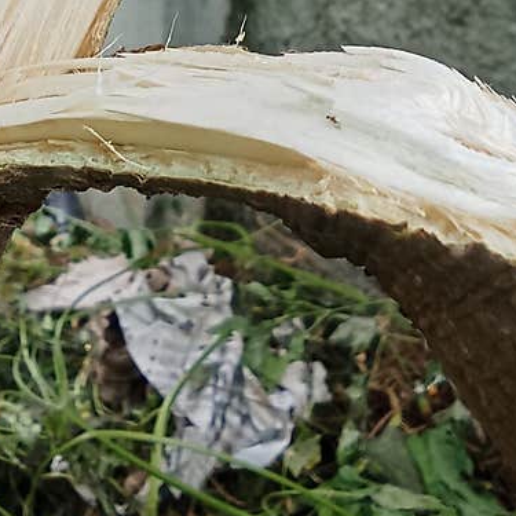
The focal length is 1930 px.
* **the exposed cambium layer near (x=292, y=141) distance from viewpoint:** 0.778 m.
